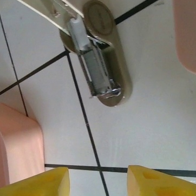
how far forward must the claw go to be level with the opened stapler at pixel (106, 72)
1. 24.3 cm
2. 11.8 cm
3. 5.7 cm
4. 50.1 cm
3
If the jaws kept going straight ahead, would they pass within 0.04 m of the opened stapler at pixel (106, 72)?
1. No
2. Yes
2
